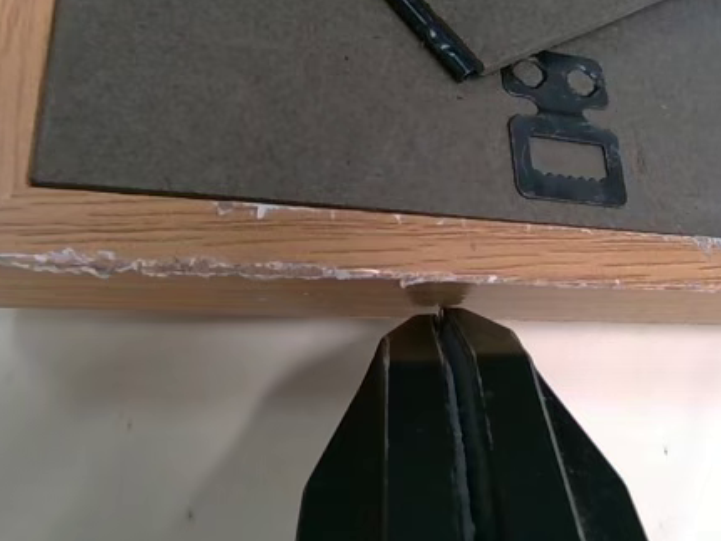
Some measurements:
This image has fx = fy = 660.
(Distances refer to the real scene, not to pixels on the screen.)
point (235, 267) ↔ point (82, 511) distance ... 4.7 cm
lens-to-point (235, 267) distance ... 8.0 cm
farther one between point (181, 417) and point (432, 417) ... point (181, 417)
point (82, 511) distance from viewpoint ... 9.8 cm
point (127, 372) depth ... 10.5 cm
